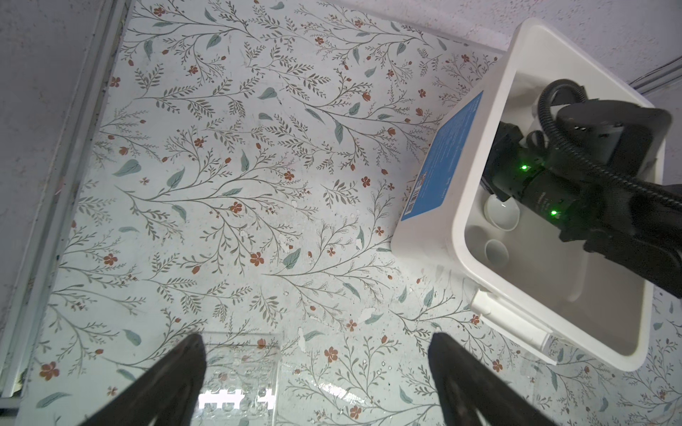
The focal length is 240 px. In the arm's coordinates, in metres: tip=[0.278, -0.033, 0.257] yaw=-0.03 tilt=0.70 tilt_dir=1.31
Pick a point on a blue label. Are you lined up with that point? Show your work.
Blue label: pixel (434, 179)
Where the gripper would land, going straight down: (284, 289)
Gap right in the image ≈ 0.201 m
Gap up in the image ≈ 0.140 m
Image right, in the arm's axes = (cos(yaw), sin(yaw)) = (cos(-0.03), sin(-0.03)) = (1.000, -0.030)
Image up, in the arm's axes = (-sin(yaw), cos(yaw)) = (0.030, 1.000)
Move = gap right · image right + gap up · image up = 0.201 · (1.000, -0.030) + 0.140 · (0.030, 1.000) = (0.205, 0.134) m
Goal = tip + move = (0.278, -0.033) + (0.205, 0.134) = (0.483, 0.101) m
Distance to move = √(0.205² + 0.134²) = 0.245 m
Lined up (within 0.02 m)? 0.245 ≥ 0.02, so no
